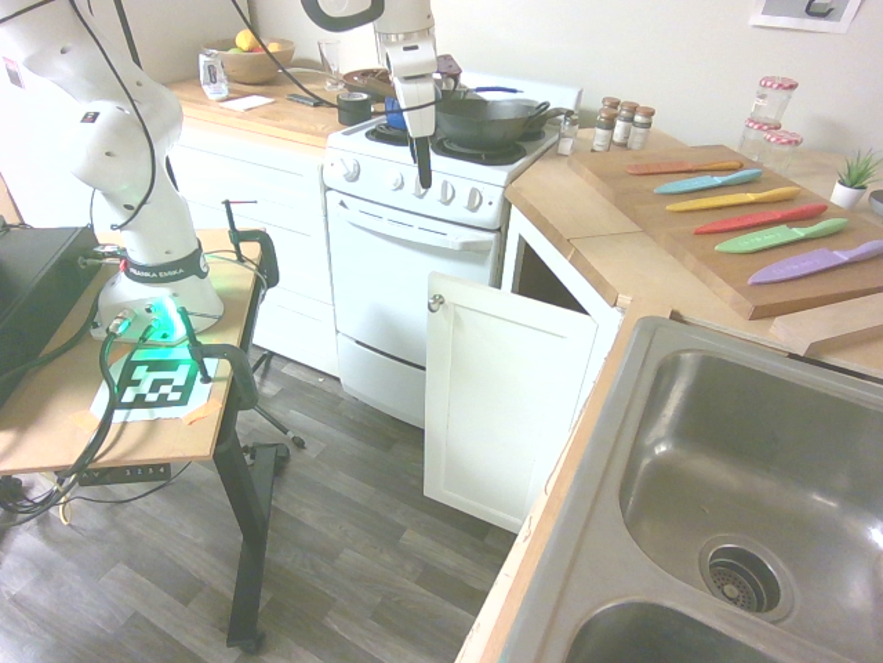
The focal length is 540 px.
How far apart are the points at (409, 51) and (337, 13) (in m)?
0.10
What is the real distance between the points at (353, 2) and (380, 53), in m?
0.08
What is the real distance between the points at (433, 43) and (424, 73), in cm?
5.8
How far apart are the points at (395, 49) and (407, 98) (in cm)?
7.0
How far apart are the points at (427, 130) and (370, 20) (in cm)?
15.7
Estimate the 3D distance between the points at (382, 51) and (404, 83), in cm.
6.6
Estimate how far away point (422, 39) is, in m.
0.75
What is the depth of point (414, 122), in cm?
76.1
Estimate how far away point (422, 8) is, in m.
0.74
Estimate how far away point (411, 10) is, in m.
0.73
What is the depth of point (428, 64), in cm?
72.9
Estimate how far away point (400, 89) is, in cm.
73.9
